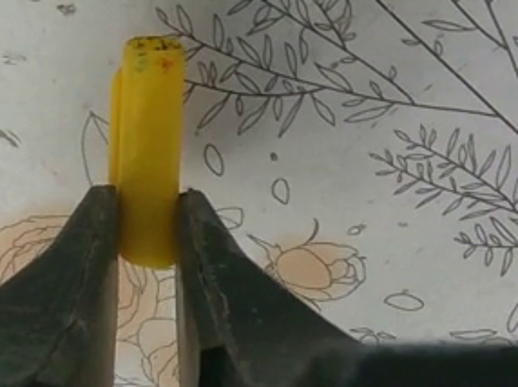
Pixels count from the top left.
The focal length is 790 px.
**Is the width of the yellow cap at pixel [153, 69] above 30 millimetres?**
no

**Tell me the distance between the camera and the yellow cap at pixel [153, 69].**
approx. 134 millimetres

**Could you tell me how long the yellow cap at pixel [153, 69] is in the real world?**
approx. 41 millimetres

